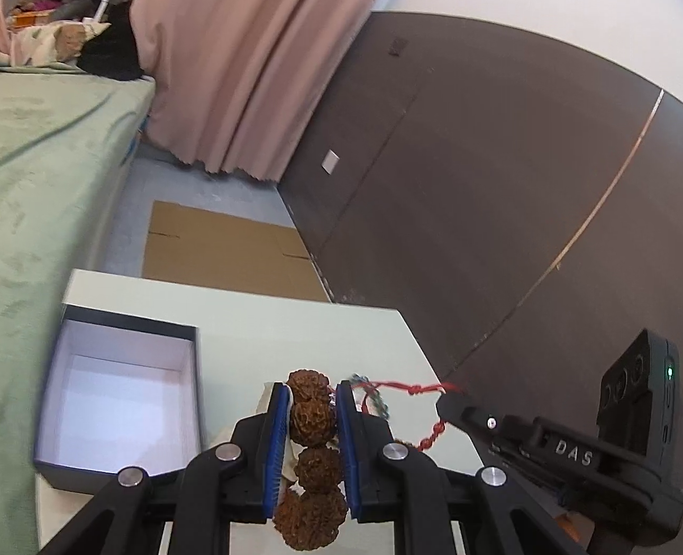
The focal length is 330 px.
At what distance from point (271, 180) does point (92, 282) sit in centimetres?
167.4

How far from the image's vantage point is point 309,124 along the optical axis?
1621 millimetres

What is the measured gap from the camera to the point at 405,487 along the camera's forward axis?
62 mm

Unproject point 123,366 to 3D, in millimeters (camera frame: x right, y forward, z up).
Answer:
(-174, 211, -69)

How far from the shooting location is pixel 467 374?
0.746 metres

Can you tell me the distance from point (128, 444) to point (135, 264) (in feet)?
2.873

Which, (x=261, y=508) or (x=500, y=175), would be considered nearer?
(x=261, y=508)

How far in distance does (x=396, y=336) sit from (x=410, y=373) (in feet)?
0.206

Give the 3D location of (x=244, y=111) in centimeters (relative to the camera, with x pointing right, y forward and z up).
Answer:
(-44.8, 138.6, 81.9)

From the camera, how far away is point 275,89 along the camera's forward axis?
53.40 inches

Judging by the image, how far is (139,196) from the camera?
45.05 inches

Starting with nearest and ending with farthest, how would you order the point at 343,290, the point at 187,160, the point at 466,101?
the point at 466,101, the point at 343,290, the point at 187,160

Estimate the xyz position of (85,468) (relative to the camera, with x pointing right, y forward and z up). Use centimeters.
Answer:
(-16.6, 13.5, -12.3)

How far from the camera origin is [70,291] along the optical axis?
0.230 meters

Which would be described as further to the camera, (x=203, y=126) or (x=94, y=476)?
(x=203, y=126)

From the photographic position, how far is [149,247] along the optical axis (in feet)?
3.162

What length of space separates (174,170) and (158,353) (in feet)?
5.057

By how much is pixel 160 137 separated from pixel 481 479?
1.761 m

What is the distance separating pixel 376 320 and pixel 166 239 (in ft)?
2.991

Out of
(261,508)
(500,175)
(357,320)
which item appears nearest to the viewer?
(261,508)

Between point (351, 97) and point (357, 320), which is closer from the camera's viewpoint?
point (357, 320)

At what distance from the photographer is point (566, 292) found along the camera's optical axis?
0.575 meters

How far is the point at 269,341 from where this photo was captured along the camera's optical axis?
327mm
